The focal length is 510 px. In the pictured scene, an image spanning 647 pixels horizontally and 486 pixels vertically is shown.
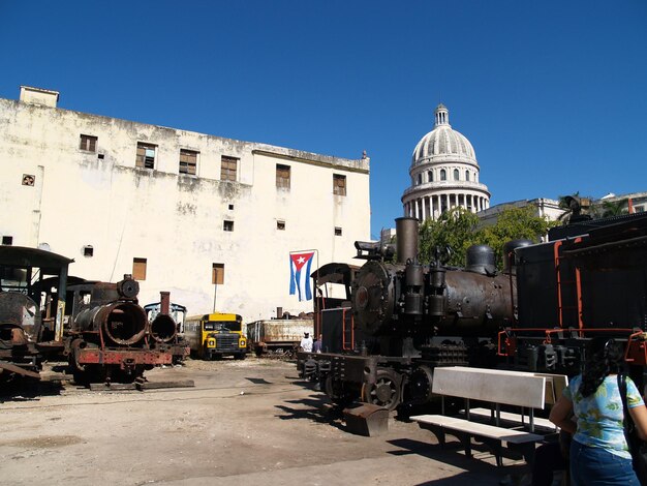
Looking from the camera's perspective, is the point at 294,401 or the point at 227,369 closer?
the point at 294,401

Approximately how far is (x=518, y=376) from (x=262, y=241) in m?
26.8

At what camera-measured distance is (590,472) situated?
3387 millimetres

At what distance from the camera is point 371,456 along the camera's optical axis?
688 centimetres

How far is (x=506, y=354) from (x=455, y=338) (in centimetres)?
164

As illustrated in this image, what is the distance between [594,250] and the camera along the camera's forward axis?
6996 millimetres

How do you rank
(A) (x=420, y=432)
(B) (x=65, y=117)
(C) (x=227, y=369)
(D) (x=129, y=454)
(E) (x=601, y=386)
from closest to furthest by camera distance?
(E) (x=601, y=386) < (D) (x=129, y=454) < (A) (x=420, y=432) < (C) (x=227, y=369) < (B) (x=65, y=117)

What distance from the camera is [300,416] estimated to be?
32.7 feet

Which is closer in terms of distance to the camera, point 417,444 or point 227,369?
point 417,444

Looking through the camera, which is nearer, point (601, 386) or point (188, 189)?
point (601, 386)

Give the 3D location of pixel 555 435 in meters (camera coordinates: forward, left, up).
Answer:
(5.86, -2.65, -2.20)

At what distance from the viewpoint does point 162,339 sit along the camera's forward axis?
18.2 m

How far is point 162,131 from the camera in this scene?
3052 cm

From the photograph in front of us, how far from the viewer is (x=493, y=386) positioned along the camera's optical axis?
21.1 feet

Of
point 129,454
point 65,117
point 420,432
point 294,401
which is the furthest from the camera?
point 65,117

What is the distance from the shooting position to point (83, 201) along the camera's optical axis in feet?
91.0

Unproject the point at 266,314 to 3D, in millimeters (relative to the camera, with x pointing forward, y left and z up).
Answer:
(31609, 3540, -4433)

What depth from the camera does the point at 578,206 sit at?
33.0ft

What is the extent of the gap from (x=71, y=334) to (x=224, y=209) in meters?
17.1

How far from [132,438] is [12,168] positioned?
933 inches

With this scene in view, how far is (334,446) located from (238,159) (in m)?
26.7

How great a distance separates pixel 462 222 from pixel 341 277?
24766mm

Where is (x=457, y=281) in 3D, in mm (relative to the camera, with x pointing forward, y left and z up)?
(10234, -2674, -774)
